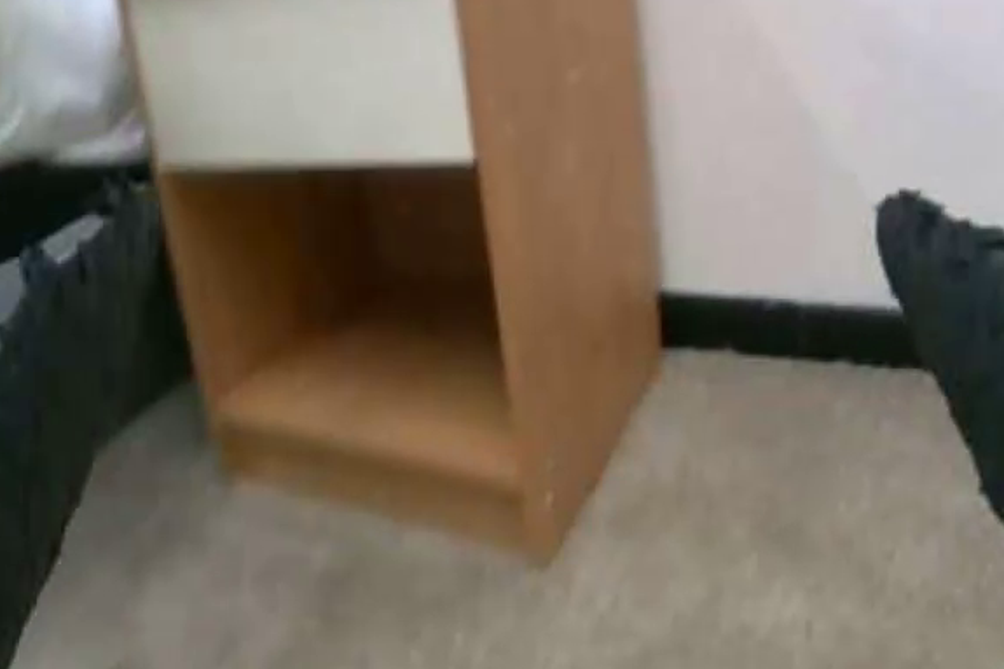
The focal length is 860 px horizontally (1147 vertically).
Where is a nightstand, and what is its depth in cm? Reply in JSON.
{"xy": [385, 198], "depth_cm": 112.4}
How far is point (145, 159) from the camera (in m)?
0.918
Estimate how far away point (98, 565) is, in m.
0.861
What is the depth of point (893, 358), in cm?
83.9
